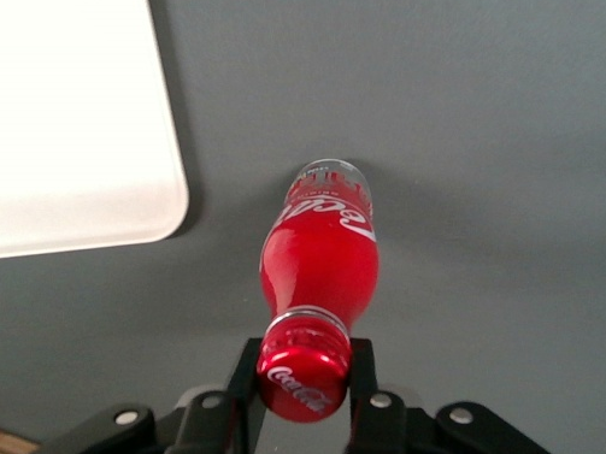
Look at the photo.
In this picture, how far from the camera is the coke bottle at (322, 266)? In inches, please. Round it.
Approximately 7 in.
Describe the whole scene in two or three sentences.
A red Coca-Cola bottle with a red cap is positioned between the black fingers of a gripper, above a plain grey surface. A white, flat object with a rounded corner is partly visible at the upper left. A small bit of something brown shows at the lower left edge.
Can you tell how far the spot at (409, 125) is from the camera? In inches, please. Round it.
Approximately 12 in.
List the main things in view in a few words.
Coca-Cola bottle, white flat object, black gripper, grey surface
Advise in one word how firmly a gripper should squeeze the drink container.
Gently
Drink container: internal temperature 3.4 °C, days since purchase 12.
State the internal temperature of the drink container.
The internal temperature of the drink container is 3.4 °C.
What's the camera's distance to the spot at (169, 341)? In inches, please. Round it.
Approximately 14 in.
